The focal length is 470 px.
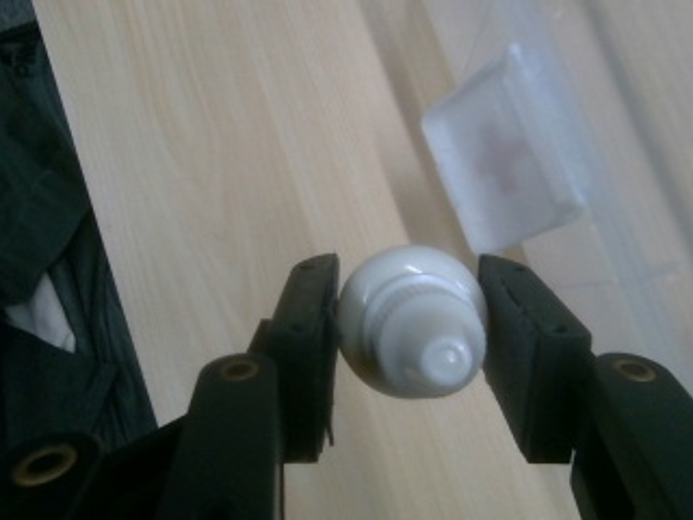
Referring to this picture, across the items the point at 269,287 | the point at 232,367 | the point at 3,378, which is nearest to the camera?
the point at 232,367

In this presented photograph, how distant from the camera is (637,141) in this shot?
10.02 inches

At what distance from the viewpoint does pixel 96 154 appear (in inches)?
10.24

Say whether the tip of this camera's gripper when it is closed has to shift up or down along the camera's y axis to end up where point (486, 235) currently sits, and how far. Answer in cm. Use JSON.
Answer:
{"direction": "up", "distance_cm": 1.9}

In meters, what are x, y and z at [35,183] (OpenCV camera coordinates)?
(-0.218, -0.054, 0.335)

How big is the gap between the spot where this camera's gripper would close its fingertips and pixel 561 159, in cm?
8.5

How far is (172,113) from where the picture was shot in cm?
26.1

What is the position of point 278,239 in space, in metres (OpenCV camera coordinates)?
(-0.036, -0.011, 0.255)

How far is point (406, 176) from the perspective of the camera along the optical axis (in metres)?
0.256

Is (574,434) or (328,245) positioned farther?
(328,245)

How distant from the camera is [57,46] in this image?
0.266 metres

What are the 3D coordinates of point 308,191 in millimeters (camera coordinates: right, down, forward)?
(-20, -37, 256)

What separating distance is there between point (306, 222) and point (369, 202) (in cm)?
3.6

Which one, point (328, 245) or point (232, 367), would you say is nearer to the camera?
point (232, 367)

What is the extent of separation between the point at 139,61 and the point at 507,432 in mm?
285

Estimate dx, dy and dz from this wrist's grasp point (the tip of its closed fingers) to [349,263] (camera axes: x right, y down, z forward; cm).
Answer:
(-1.1, -0.7, 14.1)

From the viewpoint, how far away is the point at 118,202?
258 mm

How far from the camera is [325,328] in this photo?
0.084 m

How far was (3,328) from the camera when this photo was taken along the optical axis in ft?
1.100

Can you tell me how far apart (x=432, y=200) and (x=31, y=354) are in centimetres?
29.5

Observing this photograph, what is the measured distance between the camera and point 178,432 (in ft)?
0.218

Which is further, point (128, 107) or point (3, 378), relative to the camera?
point (3, 378)

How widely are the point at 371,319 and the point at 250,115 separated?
205mm

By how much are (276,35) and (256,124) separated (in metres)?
0.052

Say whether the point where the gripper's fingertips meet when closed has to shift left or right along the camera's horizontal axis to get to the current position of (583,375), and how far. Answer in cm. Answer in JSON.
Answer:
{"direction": "right", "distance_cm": 2.4}

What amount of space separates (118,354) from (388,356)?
0.313m

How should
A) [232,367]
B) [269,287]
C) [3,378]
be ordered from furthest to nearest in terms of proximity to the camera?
[3,378] → [269,287] → [232,367]
